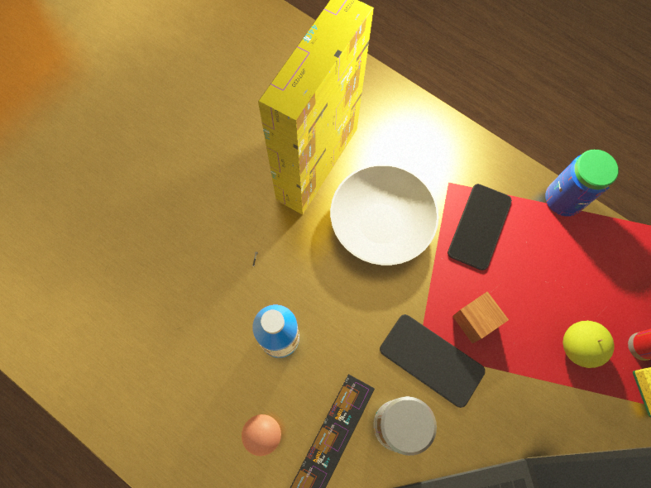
The straight-line distance between the ball located at [260, 435] and the phone located at [480, 227] is 48.0 cm.
The Euclidean distance from the bottle located at [276, 331] to the point at [319, 172] measures 28.6 cm.
The picture puts the point at [369, 425] at a depth of 84.4 cm.
The ball located at [260, 435] has a depth from the camera of 78.4 cm.
Seen from the camera, the point at [297, 385] lies at a depth of 86.1 cm.
The real-world distance between the point at [305, 335] and the can located at [405, 426] is approximately 22.1 cm.
